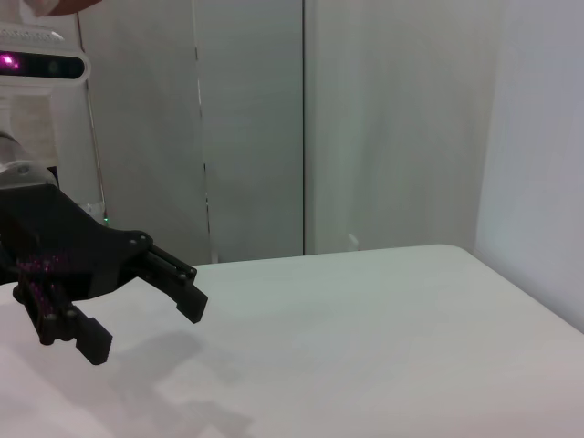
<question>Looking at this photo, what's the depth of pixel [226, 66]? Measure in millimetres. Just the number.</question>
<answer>1731</answer>
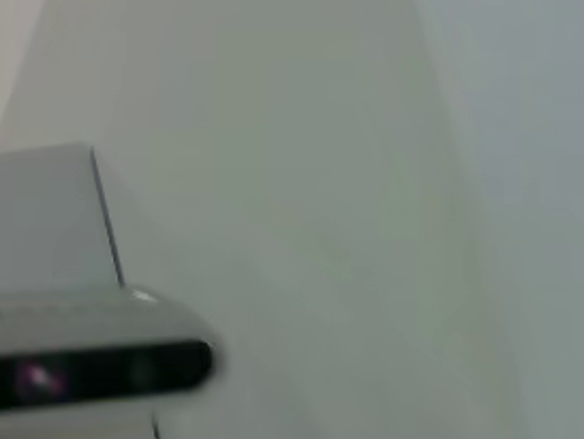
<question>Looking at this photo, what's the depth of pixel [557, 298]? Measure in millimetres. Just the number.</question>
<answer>777</answer>
